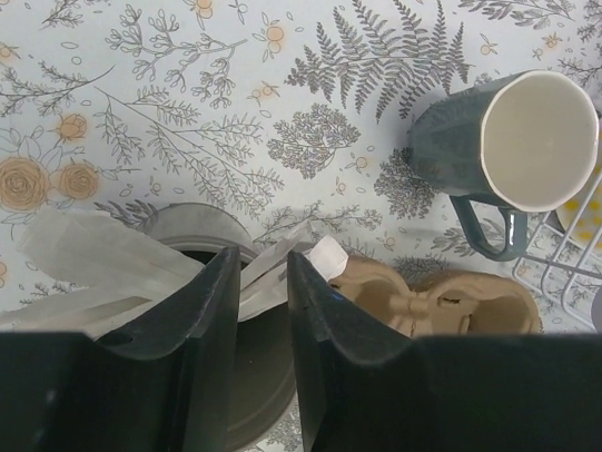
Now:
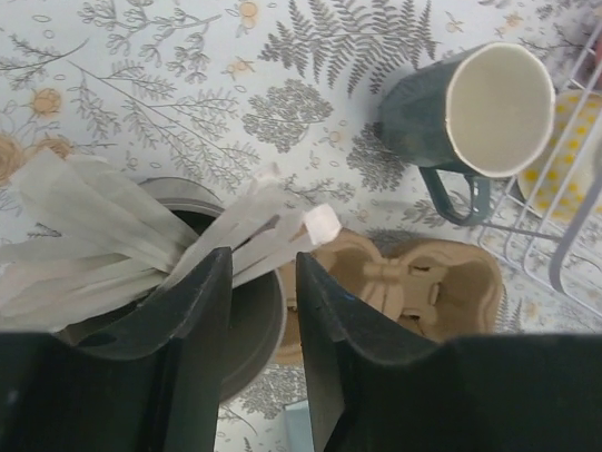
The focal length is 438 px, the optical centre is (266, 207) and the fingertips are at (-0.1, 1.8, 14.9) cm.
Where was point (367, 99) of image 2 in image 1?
[396, 124]
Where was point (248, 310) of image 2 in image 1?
[267, 344]
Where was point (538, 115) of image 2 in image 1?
[579, 146]
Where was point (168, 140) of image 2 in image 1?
[192, 166]
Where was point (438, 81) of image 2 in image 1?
[472, 109]
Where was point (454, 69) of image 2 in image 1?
[489, 99]
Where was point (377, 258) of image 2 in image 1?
[405, 291]
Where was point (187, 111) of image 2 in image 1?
[211, 137]
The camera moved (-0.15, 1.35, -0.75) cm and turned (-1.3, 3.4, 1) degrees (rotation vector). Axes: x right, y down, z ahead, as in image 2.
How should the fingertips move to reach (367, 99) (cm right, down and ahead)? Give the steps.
Same point in image 1: (396, 124)
Lens distortion: small
Corrected for the turn = (396, 124) rotated by (1.3, -3.4, -1) degrees = (367, 113)
Disparity in y = 113 − 99 = 14 px
Pixels from centre = 113 − 207 = -94 px
Depth = (focal length × move down − pixels from centre × move ahead) / disparity = (438 × 1.35 − (-94) × (-0.75)) / 14 = (591.3 − 70.5) / 14 = 520.8 / 14 = 37.2 cm
Right of the camera = (x − centre x) × depth / focal length = (367 − 266) × 37.2 / 438 = 8.6 cm
Down from the camera = (y − centre y) × depth / focal length = (99 − 207) × 37.2 / 438 = -9.2 cm
Offset = (right, down, depth) − fingertips = (8.6, -9.2, 37.2) − (-0.1, 1.8, 14.9) = (8.7, -11.0, 22.3) cm
Between the fingers? no
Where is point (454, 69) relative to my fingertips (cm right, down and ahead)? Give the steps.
Same point in image 1: (489, 99)
Lens distortion: small
Corrected for the turn = (489, 99) rotated by (1.3, -3.4, -1) degrees = (456, 88)
Disparity in y = 88 − 69 = 19 px
Pixels from centre = 88 − 207 = -119 px
Depth = (focal length × move down − pixels from centre × move ahead) / disparity = (438 × 1.35 − (-119) × (-0.75)) / 19 = (591.3 − 89.25) / 19 = 502.05 / 19 = 26.4 cm
Right of the camera ≈ 11.5 cm
Down from the camera ≈ -8.4 cm
Offset = (right, down, depth) − fingertips = (11.5, -8.4, 26.4) − (-0.1, 1.8, 14.9) = (11.6, -10.2, 11.5) cm
Between the fingers? no
